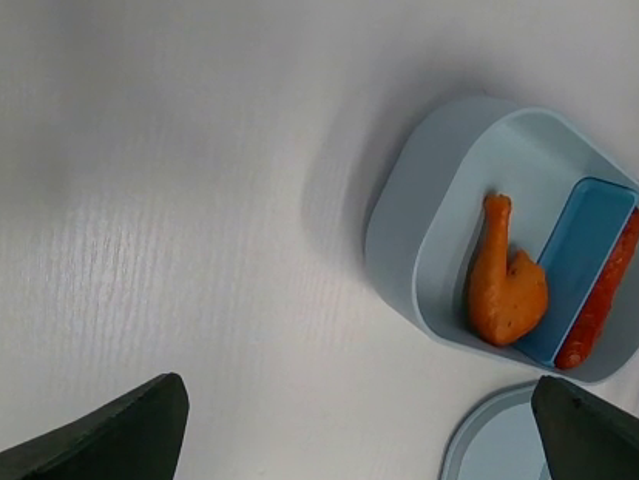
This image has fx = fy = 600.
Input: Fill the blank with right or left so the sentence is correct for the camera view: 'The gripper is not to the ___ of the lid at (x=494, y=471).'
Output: right
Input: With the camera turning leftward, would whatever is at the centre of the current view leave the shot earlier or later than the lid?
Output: later
